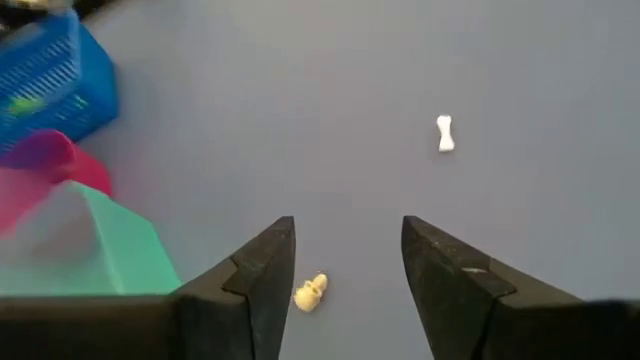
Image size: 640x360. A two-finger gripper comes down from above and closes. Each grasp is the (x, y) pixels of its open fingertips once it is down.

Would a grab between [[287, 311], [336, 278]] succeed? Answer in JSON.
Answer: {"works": false, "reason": "slips"}

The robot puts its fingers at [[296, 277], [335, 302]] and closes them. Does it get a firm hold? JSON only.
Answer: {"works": true}

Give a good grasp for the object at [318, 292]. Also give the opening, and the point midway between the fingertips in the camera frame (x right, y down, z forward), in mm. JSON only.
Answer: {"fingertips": [[291, 280], [338, 302]], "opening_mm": 35, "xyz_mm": [-2, 71, 209]}

